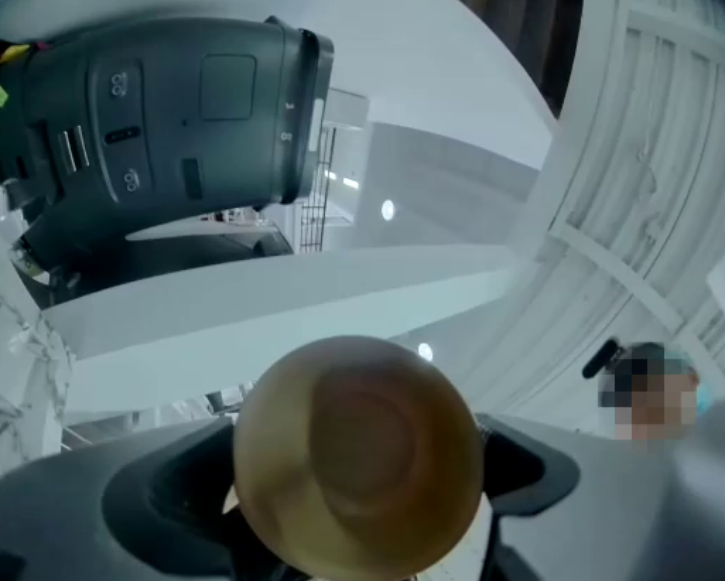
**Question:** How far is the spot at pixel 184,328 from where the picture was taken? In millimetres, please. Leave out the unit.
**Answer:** 309

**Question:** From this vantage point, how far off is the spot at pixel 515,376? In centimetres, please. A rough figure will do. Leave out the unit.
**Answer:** 149

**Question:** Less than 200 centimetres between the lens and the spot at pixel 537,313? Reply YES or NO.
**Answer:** YES.

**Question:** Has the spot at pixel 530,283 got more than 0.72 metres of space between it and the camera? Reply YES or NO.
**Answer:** YES.

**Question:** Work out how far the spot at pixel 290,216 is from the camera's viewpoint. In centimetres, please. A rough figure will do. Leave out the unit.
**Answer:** 530

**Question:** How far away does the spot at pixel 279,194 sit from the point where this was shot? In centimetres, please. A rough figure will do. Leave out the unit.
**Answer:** 60

